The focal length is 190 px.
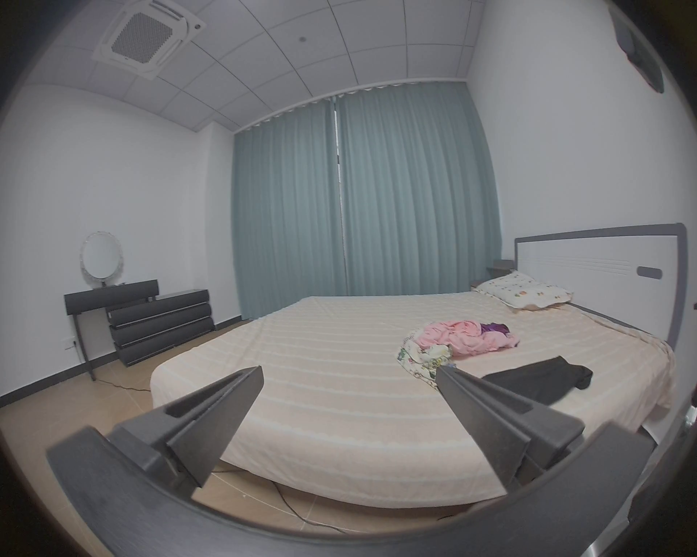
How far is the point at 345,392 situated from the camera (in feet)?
1.510

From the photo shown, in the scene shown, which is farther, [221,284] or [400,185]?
[221,284]

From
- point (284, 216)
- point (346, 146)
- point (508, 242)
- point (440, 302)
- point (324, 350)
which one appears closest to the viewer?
point (324, 350)

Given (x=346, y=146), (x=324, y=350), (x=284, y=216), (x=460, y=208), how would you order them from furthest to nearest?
(x=284, y=216) → (x=346, y=146) → (x=460, y=208) → (x=324, y=350)

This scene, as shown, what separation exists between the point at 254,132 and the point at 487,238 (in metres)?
3.342

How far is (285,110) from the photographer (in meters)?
1.989

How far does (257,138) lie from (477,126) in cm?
281.6

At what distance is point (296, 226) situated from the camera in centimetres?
213.6

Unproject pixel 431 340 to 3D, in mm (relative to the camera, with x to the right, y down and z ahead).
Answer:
(277, 205, 576)

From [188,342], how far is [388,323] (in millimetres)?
2248

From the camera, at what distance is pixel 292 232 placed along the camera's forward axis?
215.8cm

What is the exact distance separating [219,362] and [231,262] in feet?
7.150

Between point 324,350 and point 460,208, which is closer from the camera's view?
point 324,350

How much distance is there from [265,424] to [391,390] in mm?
325

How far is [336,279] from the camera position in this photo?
2087mm

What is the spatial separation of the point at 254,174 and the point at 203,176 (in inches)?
27.49

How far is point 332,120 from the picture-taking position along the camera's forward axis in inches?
73.10

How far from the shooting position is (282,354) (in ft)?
2.258

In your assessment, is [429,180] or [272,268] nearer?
[429,180]

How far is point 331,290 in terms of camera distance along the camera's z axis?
2.119 metres

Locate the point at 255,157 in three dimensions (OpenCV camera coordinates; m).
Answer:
(-1.274, -1.687, 2.179)

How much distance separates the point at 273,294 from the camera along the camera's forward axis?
2.330 meters

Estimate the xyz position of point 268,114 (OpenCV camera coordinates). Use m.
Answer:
(-1.114, -2.324, 2.013)
